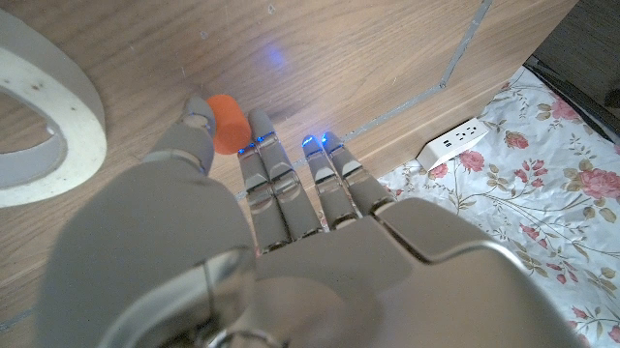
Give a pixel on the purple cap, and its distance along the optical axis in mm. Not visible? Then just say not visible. not visible
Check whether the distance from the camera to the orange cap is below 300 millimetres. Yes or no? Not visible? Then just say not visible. yes
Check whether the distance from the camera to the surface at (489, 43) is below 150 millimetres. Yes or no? no
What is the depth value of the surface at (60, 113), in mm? 110 millimetres
